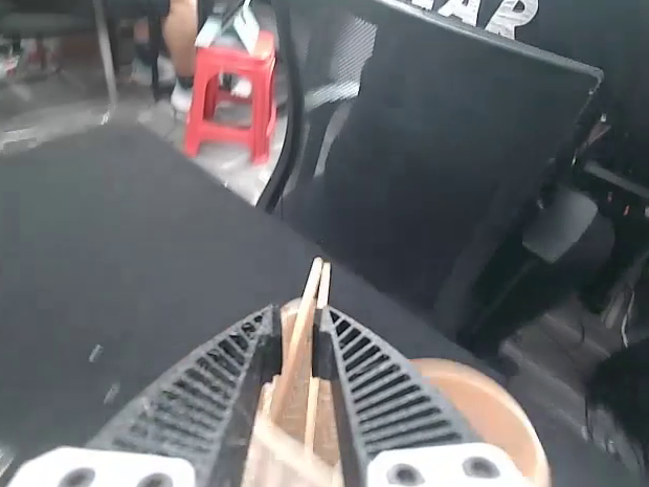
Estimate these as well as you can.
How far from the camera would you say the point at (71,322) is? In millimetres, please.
About 394 millimetres.
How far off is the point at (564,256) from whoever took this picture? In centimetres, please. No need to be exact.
About 79 centimetres.
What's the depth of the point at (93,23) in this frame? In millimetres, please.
About 1464 millimetres.
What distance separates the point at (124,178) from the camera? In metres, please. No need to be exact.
About 0.53 metres.
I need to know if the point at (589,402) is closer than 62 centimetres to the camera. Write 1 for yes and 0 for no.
0
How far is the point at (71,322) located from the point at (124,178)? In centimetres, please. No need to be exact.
About 19 centimetres.
